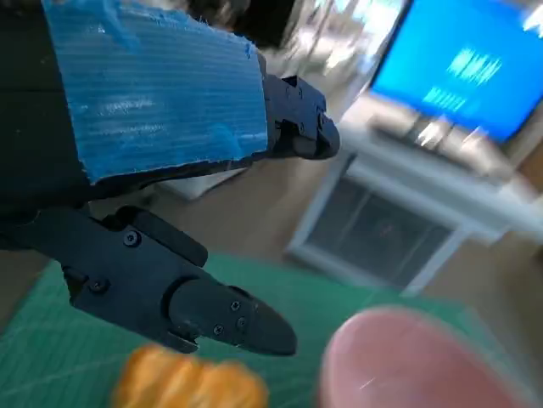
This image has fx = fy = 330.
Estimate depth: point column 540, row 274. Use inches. Estimated at 91.8 inches.
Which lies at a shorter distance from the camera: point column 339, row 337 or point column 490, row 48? It's point column 339, row 337.
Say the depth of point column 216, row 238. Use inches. It's roughly 54.2 inches from the lens.
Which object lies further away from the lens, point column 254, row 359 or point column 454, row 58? I think point column 454, row 58.
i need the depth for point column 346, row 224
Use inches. That's 53.8 inches.
